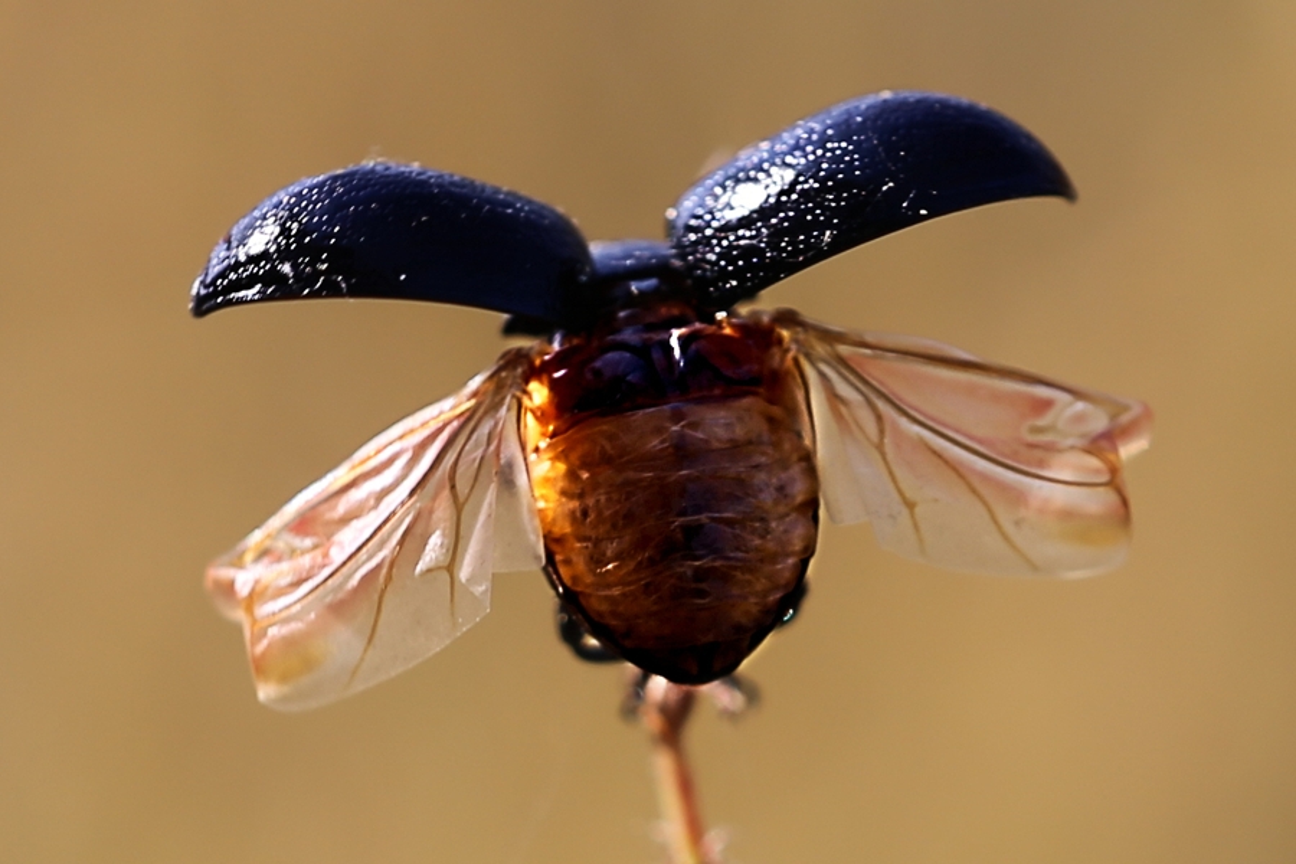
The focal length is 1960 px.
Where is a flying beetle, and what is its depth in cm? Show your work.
Pixel: (658, 409)
Opposite edges: (212, 568), (1134, 402)
Size in pixels = sqrt((1134 - 212)^2 + (568 - 402)^2) = 937 px
Actual size ≈ 1.2 cm
Distance = focal length * actual size / size in pixels = 1960 * 1.2 / 937 = 2.5 cm
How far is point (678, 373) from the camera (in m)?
0.03
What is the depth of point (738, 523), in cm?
2.4
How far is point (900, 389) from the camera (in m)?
0.03
